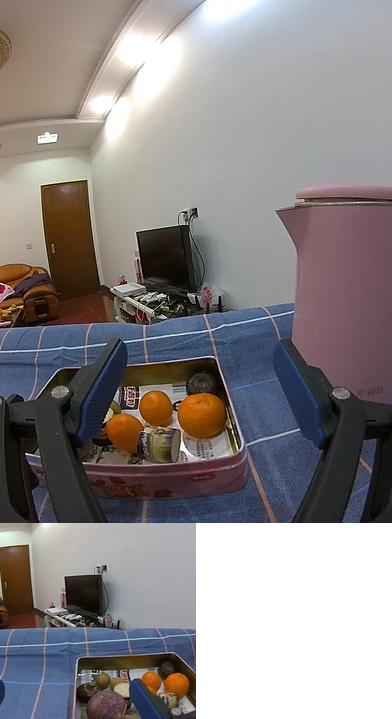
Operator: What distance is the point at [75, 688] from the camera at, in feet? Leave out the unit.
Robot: 0.6
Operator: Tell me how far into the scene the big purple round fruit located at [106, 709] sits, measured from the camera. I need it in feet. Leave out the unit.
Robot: 0.5
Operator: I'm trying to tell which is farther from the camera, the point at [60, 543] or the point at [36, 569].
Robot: point at [36, 569]
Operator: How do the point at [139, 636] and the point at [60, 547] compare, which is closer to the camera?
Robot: point at [139, 636]
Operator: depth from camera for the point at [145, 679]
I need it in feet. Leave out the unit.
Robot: 0.7
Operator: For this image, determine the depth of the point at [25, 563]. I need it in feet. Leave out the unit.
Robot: 12.4
